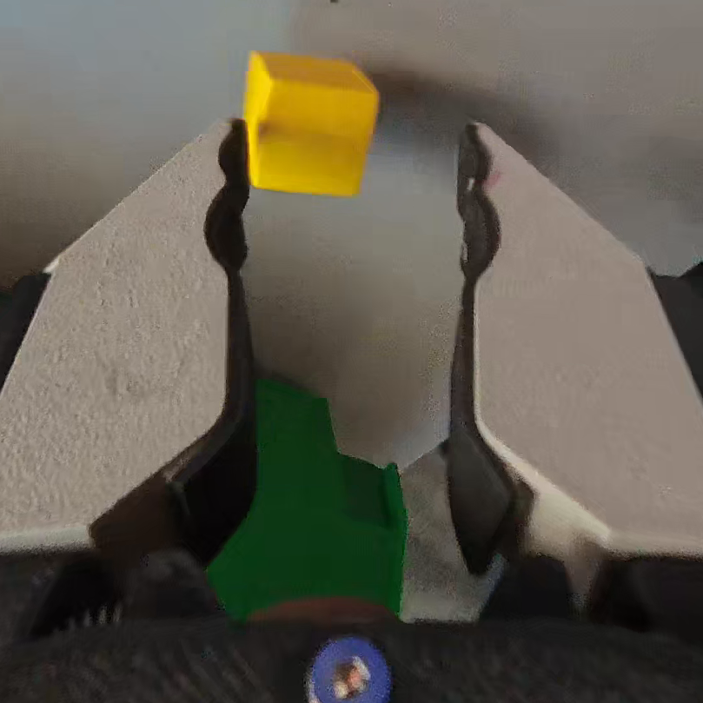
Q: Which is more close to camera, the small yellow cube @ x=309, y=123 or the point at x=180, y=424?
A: point at x=180, y=424
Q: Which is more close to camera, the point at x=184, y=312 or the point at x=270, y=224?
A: point at x=184, y=312
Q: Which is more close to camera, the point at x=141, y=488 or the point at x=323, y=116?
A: point at x=141, y=488
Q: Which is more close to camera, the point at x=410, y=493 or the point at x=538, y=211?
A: point at x=538, y=211
